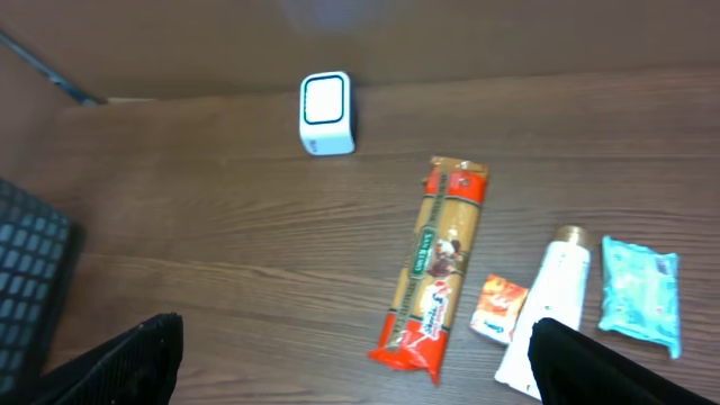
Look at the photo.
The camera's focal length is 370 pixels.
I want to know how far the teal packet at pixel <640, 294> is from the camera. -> 430 mm
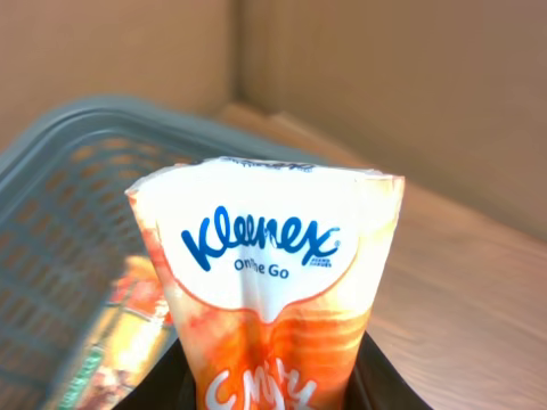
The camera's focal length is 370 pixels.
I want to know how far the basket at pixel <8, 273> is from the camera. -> 338 mm
